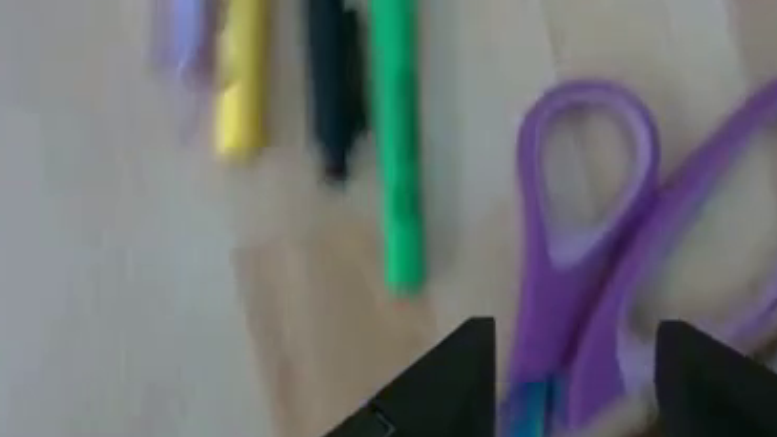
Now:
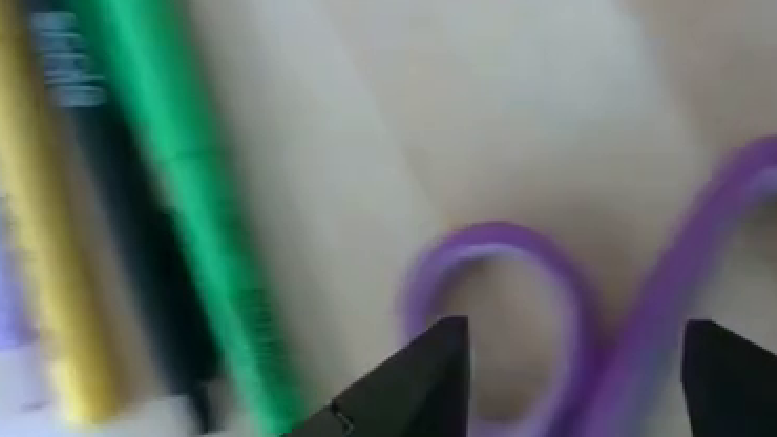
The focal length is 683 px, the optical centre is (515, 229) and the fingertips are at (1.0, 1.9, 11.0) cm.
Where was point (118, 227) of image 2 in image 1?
[311, 0]
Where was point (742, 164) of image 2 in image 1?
[770, 93]
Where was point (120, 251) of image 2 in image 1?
[307, 18]
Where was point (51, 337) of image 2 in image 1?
[229, 68]
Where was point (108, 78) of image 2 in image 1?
out of view
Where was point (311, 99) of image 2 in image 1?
out of view
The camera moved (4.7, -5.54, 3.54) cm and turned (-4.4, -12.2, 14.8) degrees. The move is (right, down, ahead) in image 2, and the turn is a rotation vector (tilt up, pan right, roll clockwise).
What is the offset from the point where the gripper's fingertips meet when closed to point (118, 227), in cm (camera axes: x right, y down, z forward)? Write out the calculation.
Match in image 1: (311, 0)
Lens distortion: small
With the camera's turn undone = (311, 0) rotated by (4.4, 12.2, -14.8) degrees = (401, -6)
Disparity in x = 401 - 118 = 283 px
Pixels from centre = 401 - 515 = -114 px
Depth = (focal length × move right - pixels from centre × move ahead) / disparity = (683 × 4.7 - (-114) × 3.54) / 283 = (3210.1 - (-403.56)) / 283 = 3613.66 / 283 = 12.8 cm
Right of the camera = (x - centre x) × depth / focal length = (118 - 515) × 12.8 / 683 = -7.4 cm
Down from the camera = (y - centre y) × depth / focal length = (227 - 229) × 12.8 / 683 = 0.0 cm
Offset = (right, down, depth) - fingertips = (-7.4, 0.0, 12.8) - (1.0, 1.9, 11.0) = (-8.4, -1.9, 1.8) cm
Would closing now pinch that exact spot? no
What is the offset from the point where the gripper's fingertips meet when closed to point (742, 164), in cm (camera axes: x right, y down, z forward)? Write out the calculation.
Match in image 1: (770, 93)
Lens distortion: small
With the camera's turn undone = (770, 93) rotated by (4.4, 12.2, -14.8) degrees = (901, -69)
Disparity in y = -69 - 164 = -233 px
Pixels from centre = -69 - 229 = -298 px
Depth = (focal length × move down - pixels from centre × move ahead) / disparity = (683 × (-5.54) - (-298) × 3.54) / (-233) = (-3783.82 - (-1054.92)) / (-233) = -2728.9 / (-233) = 11.7 cm
Right of the camera = (x - centre x) × depth / focal length = (742 - 515) × 11.7 / 683 = 3.9 cm
Down from the camera = (y - centre y) × depth / focal length = (164 - 229) × 11.7 / 683 = -1.1 cm
Offset = (right, down, depth) - fingertips = (3.9, -1.1, 11.7) - (1.0, 1.9, 11.0) = (2.9, -3.0, 0.7) cm
Would closing now pinch that exact spot? no
